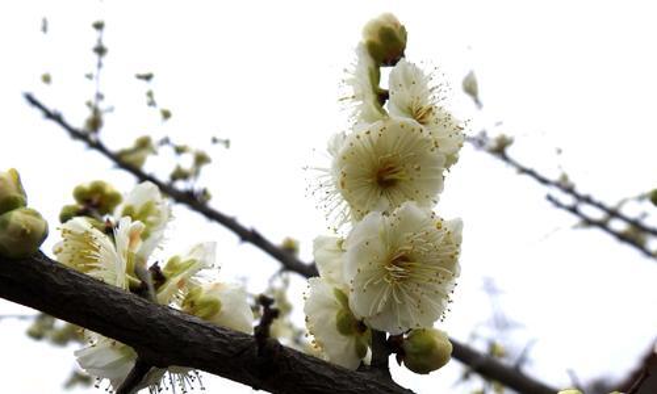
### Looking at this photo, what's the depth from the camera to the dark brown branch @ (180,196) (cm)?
It's about 40.7 centimeters away.

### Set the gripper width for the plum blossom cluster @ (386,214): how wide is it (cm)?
I'd estimate 2.9 centimeters.

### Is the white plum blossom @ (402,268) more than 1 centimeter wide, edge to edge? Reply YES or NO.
YES

